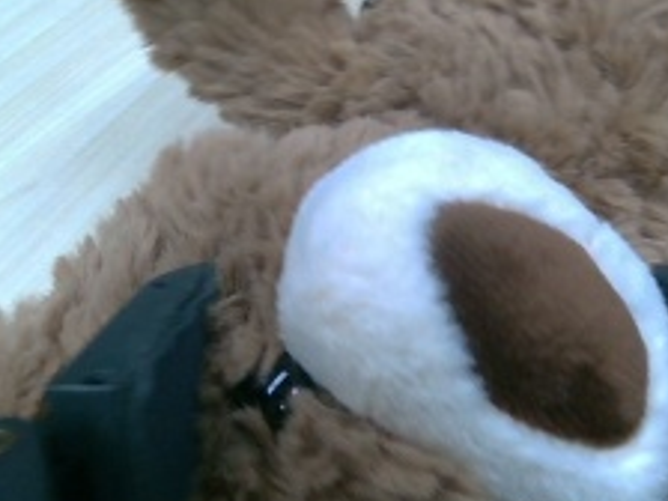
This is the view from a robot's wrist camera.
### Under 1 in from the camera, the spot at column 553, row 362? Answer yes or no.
No.

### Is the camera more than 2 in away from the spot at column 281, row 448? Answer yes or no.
Yes.

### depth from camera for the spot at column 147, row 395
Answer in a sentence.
The distance between the lens and the spot at column 147, row 395 is 2.8 in.

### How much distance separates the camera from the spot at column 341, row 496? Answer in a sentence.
Relative to the camera, the spot at column 341, row 496 sits at a depth of 3.0 in.

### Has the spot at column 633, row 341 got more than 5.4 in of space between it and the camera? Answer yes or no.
No.

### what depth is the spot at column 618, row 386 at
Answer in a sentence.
The range from the camera to the spot at column 618, row 386 is 3.0 in.

